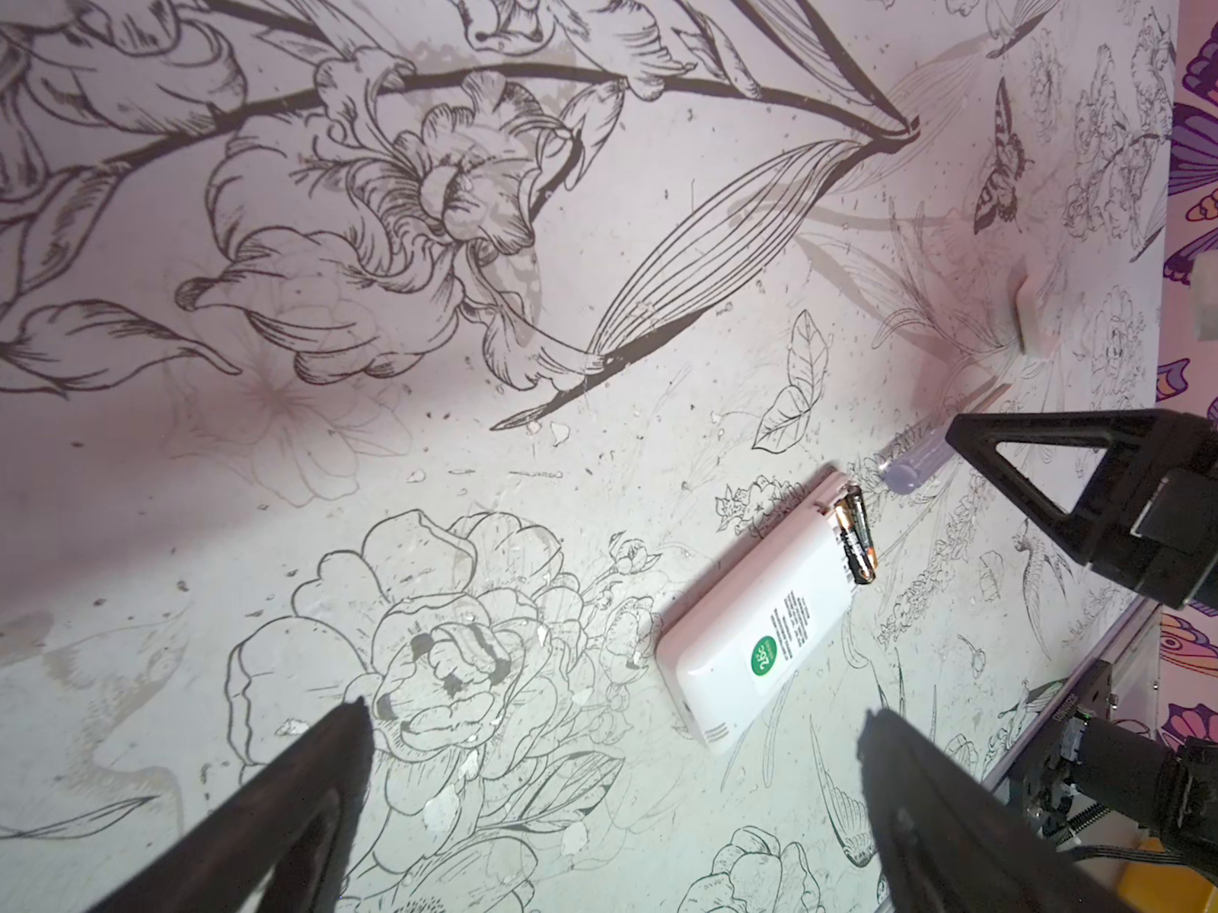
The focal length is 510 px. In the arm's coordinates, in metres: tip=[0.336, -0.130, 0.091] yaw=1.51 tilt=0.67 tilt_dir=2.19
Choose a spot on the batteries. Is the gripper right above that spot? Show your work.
Batteries: pixel (856, 541)
Going straight down, the gripper lands at: (470, 602)
Gap right in the picture: about 0.180 m
Gap up in the picture: about -0.002 m
Picture right, in the arm's axes = (cos(yaw), sin(yaw)) = (cos(1.51), sin(1.51)) = (0.061, 0.998)
Picture up, in the arm's axes = (-sin(yaw), cos(yaw)) = (-0.998, 0.061)
Move = gap right * picture right + gap up * picture up = 0.180 * (0.061, 0.998) + (-0.002) * (-0.998, 0.061) = (0.013, 0.180) m
New position = tip + move = (0.336, -0.130) + (0.013, 0.180) = (0.349, 0.050) m
Length of the move = sqrt(0.013^2 + 0.180^2) = 0.180 m
Lined up (within 0.02 m)? 0.180 >= 0.02, so no
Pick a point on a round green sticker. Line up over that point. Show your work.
Round green sticker: pixel (764, 656)
Going straight down, the gripper lands at: (470, 602)
Gap right in the picture: about 0.118 m
Gap up in the picture: about -0.040 m
Picture right, in the arm's axes = (cos(yaw), sin(yaw)) = (cos(1.51), sin(1.51)) = (0.061, 0.998)
Picture up, in the arm's axes = (-sin(yaw), cos(yaw)) = (-0.998, 0.061)
Move = gap right * picture right + gap up * picture up = 0.118 * (0.061, 0.998) + (-0.040) * (-0.998, 0.061) = (0.047, 0.115) m
New position = tip + move = (0.336, -0.130) + (0.047, 0.115) = (0.383, -0.015) m
Length of the move = sqrt(0.047^2 + 0.115^2) = 0.124 m
Lined up before the move (within 0.02 m)? 0.124 >= 0.02, so no
